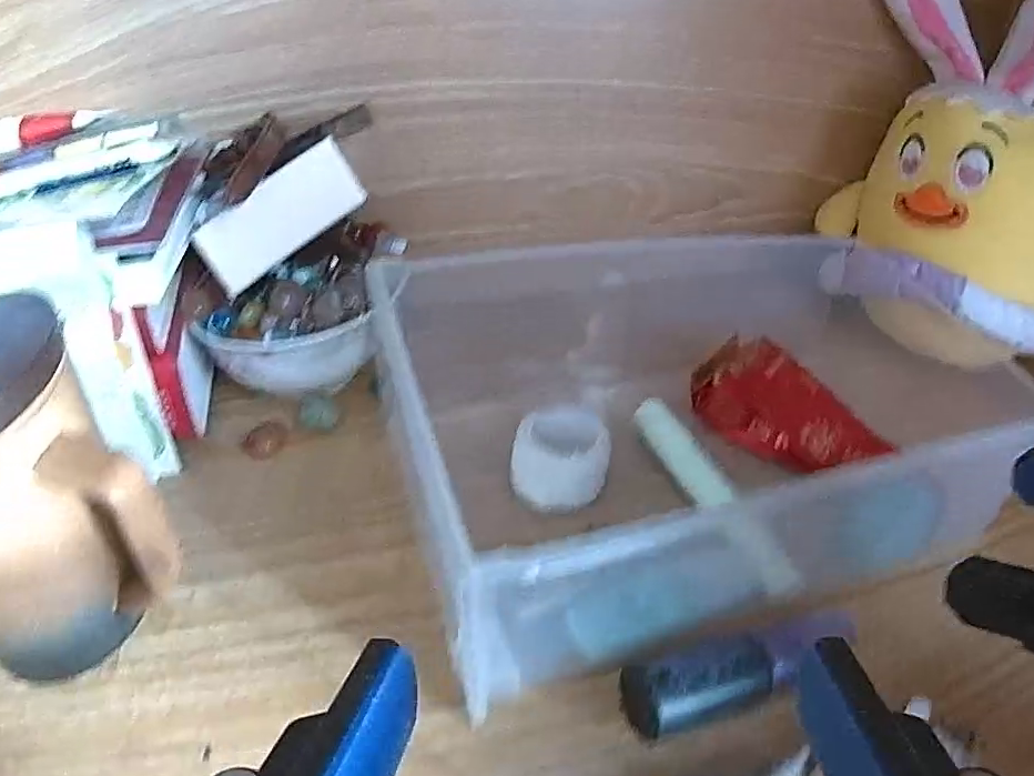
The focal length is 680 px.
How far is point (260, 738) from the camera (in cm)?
18.6
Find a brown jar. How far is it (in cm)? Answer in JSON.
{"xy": [44, 536], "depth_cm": 14.7}
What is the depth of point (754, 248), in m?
0.318
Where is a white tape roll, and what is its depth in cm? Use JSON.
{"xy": [563, 446], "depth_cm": 26.6}
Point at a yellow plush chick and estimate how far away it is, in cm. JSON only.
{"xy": [975, 185], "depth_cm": 31.2}
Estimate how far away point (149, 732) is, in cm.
17.8
